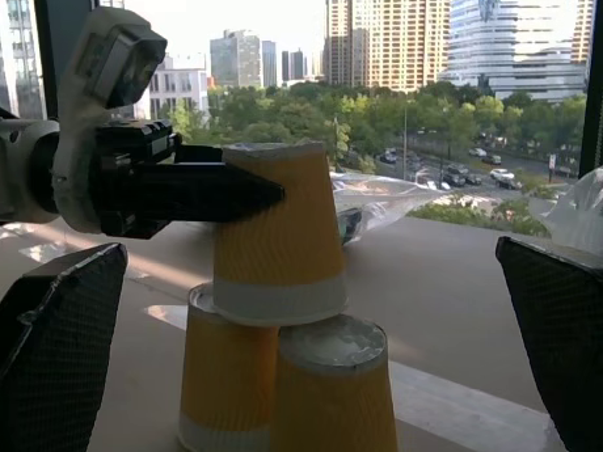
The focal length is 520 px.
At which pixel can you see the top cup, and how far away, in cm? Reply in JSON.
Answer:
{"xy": [279, 229], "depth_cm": 24.2}

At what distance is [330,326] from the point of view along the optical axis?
25.2cm

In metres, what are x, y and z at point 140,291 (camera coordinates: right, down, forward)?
(-0.154, 0.063, 0.491)

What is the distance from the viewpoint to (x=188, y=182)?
0.244 m

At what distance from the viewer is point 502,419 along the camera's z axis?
1.007 ft

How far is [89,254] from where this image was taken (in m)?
0.088

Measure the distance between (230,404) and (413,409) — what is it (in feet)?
0.369

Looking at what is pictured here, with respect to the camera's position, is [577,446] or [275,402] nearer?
[577,446]

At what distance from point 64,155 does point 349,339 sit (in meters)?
0.165

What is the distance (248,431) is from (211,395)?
2.8 centimetres

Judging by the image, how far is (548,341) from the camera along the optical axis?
0.088m

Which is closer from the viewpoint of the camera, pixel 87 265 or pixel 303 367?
pixel 87 265

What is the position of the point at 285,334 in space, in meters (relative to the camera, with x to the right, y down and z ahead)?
(-0.008, 0.052, 0.250)

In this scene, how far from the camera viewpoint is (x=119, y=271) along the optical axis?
0.323ft

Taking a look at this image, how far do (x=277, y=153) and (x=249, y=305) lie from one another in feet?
0.242

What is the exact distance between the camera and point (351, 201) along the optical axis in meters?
0.627

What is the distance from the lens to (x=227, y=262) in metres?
0.253
